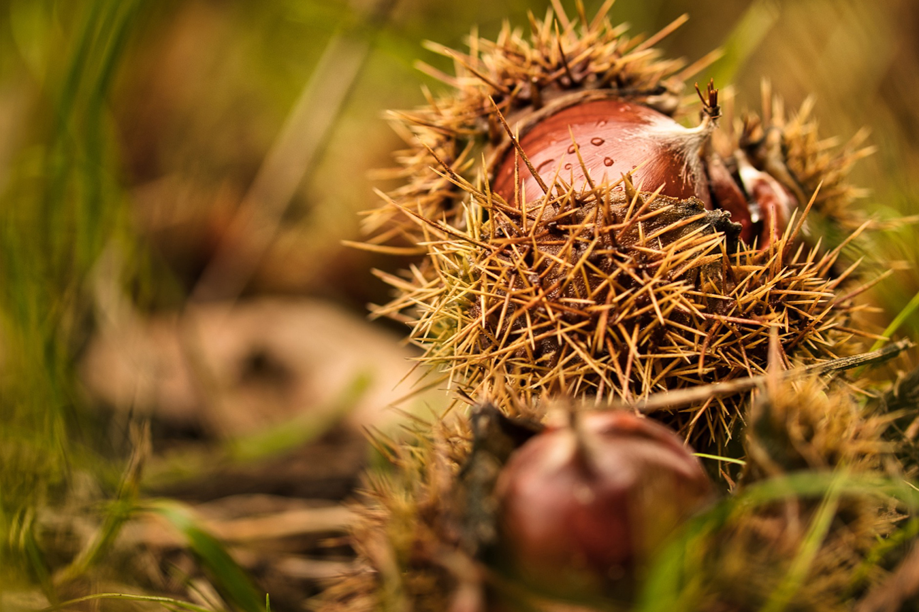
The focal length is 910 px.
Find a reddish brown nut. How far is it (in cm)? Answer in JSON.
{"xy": [595, 502], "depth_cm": 9.6}
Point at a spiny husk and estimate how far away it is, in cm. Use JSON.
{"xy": [616, 299], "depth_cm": 11.9}
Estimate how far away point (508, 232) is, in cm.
12.8
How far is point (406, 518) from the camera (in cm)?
10.3
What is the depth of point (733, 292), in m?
0.12
